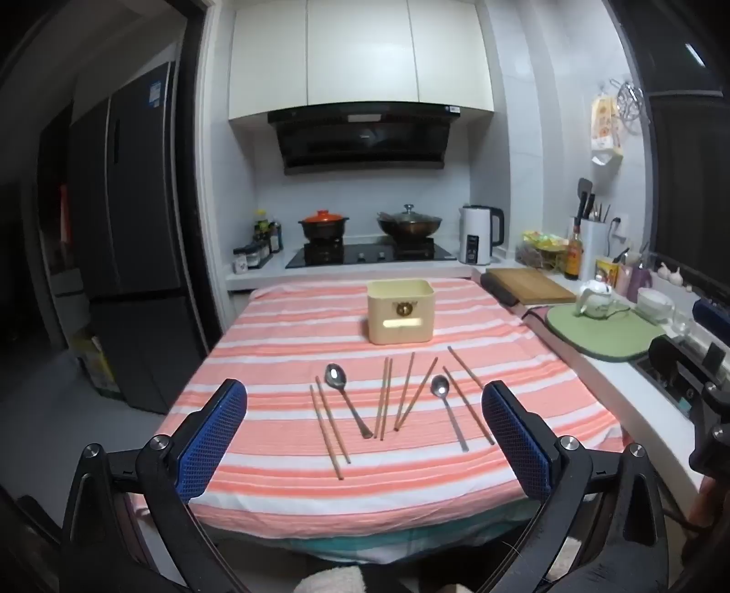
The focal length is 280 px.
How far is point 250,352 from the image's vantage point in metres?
0.666

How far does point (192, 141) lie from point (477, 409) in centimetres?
122.2

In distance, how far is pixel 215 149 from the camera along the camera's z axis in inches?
36.63

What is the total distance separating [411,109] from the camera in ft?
3.414

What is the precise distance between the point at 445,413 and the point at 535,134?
1274 mm

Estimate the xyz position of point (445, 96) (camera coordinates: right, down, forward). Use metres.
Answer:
(0.383, -0.940, 1.004)

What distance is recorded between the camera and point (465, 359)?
60.0 centimetres

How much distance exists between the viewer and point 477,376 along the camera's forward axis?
54.2cm

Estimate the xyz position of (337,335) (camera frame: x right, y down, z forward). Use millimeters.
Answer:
(-65, 90, 737)

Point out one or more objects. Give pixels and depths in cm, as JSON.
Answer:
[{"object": "green mat", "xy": [602, 333], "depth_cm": 49.5}, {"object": "wooden cutting board", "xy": [529, 285], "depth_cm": 80.0}, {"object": "cream utensil box", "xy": [400, 311], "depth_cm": 65.4}, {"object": "white teapot", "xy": [596, 297], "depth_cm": 54.2}, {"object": "fridge", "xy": [132, 237], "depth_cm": 94.1}, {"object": "kettle", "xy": [479, 233], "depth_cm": 104.8}]

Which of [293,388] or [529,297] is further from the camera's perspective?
[529,297]

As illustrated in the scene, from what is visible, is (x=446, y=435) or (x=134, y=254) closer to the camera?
(x=446, y=435)

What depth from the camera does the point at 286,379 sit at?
0.570 metres

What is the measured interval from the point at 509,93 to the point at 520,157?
319 mm

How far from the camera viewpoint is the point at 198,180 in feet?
2.844

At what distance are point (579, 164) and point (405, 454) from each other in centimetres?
129.3

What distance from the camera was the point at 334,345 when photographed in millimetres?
688

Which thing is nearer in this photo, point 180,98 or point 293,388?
point 293,388
